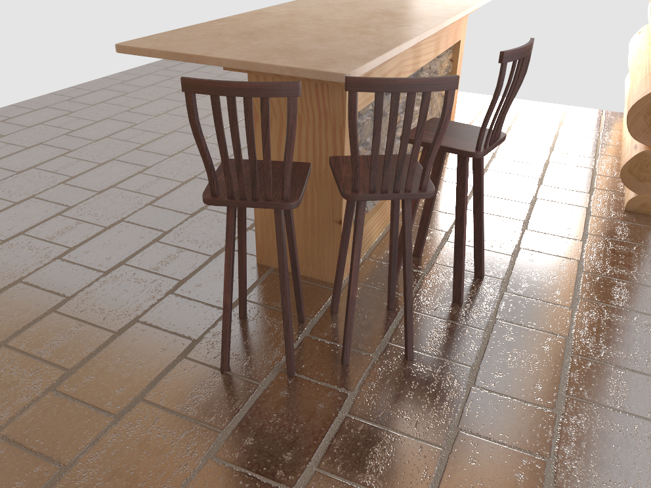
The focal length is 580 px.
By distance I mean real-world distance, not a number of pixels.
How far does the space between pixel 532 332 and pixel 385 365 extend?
0.80 meters

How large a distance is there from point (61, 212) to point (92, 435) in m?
2.13

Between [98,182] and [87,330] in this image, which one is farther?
[98,182]

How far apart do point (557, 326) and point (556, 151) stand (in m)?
2.68

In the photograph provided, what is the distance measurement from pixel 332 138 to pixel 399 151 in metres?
0.74

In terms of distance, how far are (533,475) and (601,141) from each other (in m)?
4.15

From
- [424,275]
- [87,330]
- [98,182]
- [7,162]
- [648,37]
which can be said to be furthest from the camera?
[648,37]

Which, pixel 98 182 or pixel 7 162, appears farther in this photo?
pixel 7 162

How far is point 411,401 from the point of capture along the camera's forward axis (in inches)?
98.1

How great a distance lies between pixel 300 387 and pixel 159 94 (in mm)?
4927

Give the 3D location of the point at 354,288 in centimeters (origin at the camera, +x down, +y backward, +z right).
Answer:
(19, -254, 13)

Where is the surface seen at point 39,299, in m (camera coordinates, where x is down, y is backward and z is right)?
(0.29, -3.09, -1.52)

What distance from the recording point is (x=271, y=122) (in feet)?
9.74

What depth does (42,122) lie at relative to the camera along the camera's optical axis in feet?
18.5

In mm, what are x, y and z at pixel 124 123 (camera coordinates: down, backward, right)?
(-1166, -5634, -1947)

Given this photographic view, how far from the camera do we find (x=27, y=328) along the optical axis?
9.44 ft

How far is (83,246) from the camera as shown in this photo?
3.58 metres

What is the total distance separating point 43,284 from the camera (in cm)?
321

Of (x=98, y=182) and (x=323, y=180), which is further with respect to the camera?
(x=98, y=182)

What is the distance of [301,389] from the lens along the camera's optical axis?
2.54 m

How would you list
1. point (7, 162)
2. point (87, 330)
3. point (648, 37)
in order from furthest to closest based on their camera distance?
point (648, 37) > point (7, 162) > point (87, 330)

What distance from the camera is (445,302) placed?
3.13 metres

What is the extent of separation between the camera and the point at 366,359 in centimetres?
272
